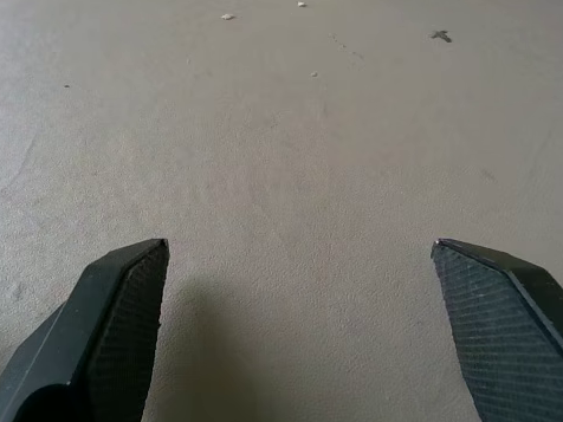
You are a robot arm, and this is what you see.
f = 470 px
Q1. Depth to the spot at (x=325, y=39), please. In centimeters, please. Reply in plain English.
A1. The camera is separated from the spot at (x=325, y=39) by 18.3 centimeters.

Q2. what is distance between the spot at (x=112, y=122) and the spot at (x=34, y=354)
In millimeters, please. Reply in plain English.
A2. Straight-line distance, the spot at (x=112, y=122) to the spot at (x=34, y=354): 100 millimeters.

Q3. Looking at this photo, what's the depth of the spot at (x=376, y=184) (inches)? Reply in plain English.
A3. The spot at (x=376, y=184) sits 5.2 inches from the camera.

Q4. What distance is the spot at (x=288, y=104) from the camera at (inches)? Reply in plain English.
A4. The spot at (x=288, y=104) has a depth from the camera of 6.1 inches.

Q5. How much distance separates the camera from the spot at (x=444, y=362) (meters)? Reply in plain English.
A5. The spot at (x=444, y=362) has a depth from the camera of 0.097 meters.

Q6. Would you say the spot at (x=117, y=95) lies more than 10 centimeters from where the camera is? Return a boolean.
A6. True

